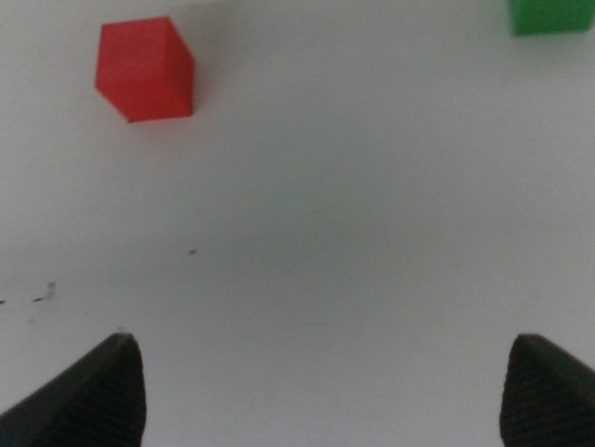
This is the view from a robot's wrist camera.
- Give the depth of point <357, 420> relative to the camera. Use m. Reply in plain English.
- From the viewpoint of this photo, point <357, 420> is 0.354 m away.
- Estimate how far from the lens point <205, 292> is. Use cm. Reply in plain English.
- Point <205, 292> has a depth from the camera of 39.3 cm.
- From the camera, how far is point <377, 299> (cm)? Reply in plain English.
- Point <377, 299> is at a depth of 37.1 cm.
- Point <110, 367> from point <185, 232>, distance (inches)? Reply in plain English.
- The actual distance between point <110, 367> and point <185, 232> is close to 12.3 in.
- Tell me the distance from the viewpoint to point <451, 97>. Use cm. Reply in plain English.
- Along the camera's viewing axis, point <451, 97> is 40.2 cm out.
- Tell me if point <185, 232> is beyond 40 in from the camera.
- No.
